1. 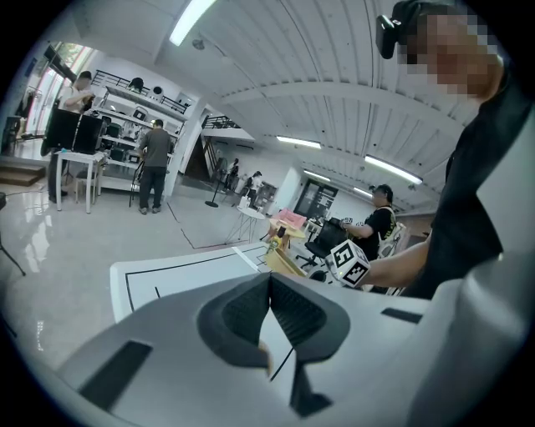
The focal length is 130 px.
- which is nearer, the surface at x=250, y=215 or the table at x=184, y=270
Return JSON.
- {"value": "table at x=184, y=270"}
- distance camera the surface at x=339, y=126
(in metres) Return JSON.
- {"value_m": 2.03}
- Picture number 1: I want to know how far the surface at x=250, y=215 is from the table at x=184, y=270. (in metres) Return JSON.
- {"value_m": 1.45}
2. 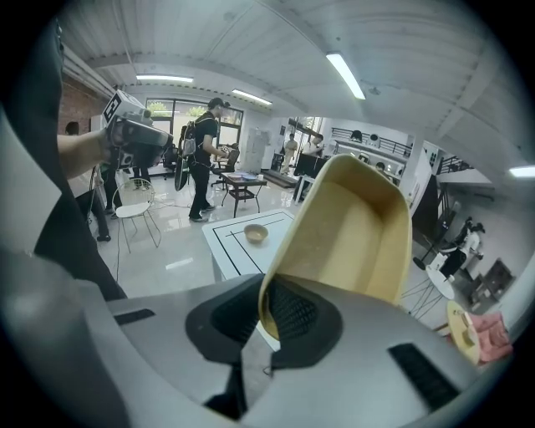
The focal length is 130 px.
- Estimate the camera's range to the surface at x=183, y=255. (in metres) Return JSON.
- {"value_m": 1.25}
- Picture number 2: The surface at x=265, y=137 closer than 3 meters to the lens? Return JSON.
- {"value": false}
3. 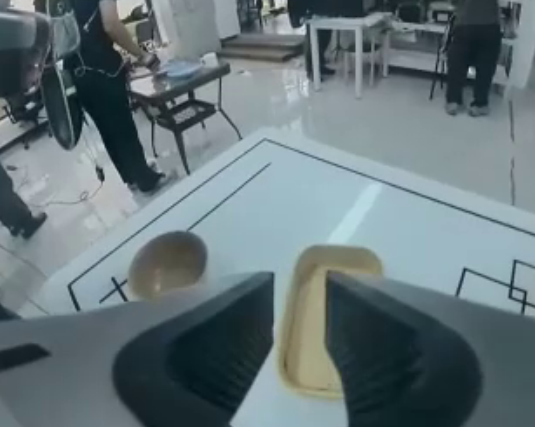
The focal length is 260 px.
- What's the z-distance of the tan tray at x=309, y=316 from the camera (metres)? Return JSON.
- {"value_m": 0.33}
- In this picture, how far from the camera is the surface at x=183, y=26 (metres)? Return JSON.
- {"value_m": 3.70}
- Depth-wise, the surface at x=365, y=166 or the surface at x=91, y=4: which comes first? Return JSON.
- {"value": "surface at x=365, y=166"}
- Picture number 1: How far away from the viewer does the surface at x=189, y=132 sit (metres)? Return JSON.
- {"value_m": 2.42}
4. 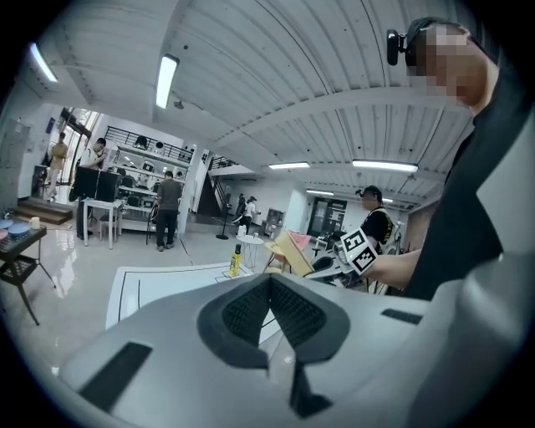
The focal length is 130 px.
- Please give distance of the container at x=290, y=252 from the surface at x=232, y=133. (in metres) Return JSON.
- {"value_m": 3.34}
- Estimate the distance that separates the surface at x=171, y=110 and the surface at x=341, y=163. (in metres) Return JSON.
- {"value_m": 4.34}
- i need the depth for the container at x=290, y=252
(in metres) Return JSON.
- {"value_m": 0.35}
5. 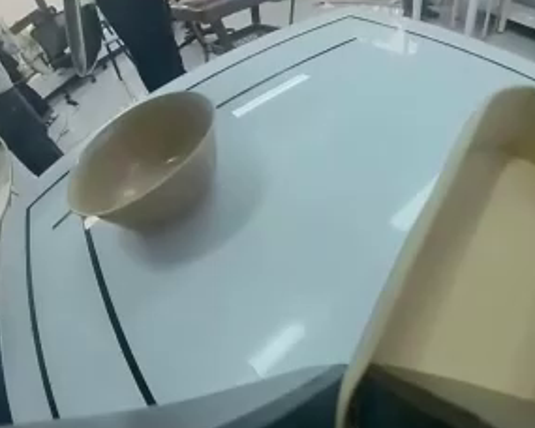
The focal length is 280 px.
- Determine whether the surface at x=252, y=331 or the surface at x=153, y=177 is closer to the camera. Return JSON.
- {"value": "surface at x=252, y=331"}
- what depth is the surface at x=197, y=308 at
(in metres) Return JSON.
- {"value_m": 0.17}
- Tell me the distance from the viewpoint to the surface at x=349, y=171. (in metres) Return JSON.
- {"value_m": 0.19}
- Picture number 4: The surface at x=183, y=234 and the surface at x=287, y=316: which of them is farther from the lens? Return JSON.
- {"value": "surface at x=183, y=234"}
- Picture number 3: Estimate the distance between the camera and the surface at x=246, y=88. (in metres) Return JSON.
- {"value_m": 2.93}
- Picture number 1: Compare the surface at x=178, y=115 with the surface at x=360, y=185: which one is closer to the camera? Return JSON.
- {"value": "surface at x=178, y=115"}
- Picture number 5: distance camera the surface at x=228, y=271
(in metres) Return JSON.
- {"value_m": 0.18}
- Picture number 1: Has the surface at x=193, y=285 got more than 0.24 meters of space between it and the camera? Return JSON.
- {"value": true}
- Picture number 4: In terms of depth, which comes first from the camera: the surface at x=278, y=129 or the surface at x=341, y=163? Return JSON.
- {"value": "surface at x=278, y=129"}
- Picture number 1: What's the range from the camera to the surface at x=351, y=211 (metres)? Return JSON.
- {"value_m": 4.52}
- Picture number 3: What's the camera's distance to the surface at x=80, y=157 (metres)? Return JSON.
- {"value_m": 2.41}
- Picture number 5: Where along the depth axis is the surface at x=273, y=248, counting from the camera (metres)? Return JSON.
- {"value_m": 0.18}
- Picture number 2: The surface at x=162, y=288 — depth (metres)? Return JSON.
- {"value_m": 0.86}
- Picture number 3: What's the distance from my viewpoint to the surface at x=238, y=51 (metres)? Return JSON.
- {"value_m": 3.98}
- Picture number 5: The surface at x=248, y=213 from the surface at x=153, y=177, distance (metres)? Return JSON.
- {"value_m": 0.10}
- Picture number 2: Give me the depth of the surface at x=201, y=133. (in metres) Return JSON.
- {"value_m": 1.33}
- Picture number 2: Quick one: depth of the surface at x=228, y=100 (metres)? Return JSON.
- {"value_m": 3.46}
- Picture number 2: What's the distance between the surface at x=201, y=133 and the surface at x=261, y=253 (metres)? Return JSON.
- {"value_m": 1.62}
